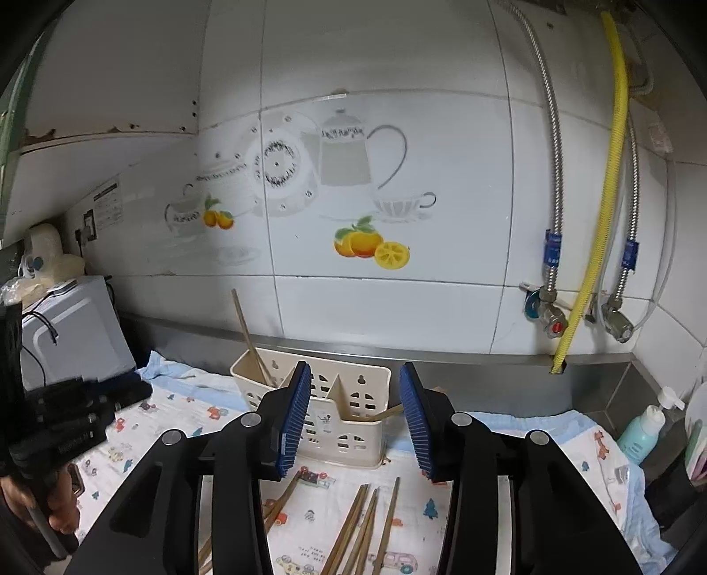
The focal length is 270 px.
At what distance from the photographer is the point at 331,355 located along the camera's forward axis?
404mm

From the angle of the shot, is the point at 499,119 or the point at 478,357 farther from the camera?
the point at 478,357

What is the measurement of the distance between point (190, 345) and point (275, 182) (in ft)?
1.205

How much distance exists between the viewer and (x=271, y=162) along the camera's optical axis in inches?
12.97

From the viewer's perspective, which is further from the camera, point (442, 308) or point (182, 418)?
point (182, 418)

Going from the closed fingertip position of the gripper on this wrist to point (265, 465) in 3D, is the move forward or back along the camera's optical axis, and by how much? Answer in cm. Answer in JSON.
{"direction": "back", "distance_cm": 6.9}

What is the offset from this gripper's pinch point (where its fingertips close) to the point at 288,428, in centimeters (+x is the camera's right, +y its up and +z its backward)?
(-2.1, -0.3, 5.3)

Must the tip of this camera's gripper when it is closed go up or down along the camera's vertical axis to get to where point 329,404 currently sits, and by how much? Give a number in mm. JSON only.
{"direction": "down", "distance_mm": 73}

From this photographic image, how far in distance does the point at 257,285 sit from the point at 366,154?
0.256 meters

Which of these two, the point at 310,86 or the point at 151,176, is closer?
the point at 310,86

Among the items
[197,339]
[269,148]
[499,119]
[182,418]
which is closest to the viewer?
[499,119]

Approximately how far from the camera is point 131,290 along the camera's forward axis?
517 millimetres

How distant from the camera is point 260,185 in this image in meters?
0.346

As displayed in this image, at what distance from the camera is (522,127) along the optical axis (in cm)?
23.6

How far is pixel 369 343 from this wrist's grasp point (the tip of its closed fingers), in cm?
28.4

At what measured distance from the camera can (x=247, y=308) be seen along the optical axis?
1.442 ft

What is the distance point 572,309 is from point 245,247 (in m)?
0.507

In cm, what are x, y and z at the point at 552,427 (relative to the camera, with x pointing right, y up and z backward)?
(33.6, -21.3, -32.9)

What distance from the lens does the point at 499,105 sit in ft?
0.764

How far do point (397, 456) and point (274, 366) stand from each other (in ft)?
0.719

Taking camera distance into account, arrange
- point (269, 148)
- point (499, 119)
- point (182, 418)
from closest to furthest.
point (499, 119) → point (269, 148) → point (182, 418)

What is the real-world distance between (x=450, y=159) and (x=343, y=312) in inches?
10.18

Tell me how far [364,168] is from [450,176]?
106mm

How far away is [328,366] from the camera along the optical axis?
337 millimetres

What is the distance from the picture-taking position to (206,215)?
1.263ft

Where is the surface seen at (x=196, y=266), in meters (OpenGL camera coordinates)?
(-0.283, 0.062, -0.432)

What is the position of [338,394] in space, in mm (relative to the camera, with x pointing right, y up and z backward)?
(-18, -121, -338)
